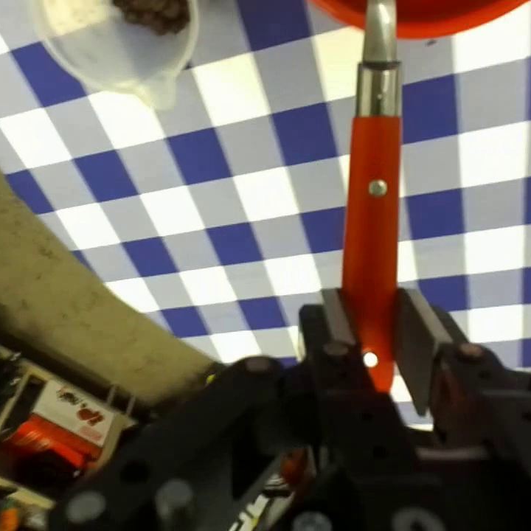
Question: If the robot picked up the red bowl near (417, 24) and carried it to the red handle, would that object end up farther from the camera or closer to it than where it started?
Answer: closer

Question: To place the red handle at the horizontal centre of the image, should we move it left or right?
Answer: left

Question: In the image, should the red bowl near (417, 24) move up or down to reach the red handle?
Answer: down

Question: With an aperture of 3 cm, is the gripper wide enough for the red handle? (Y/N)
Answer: Y

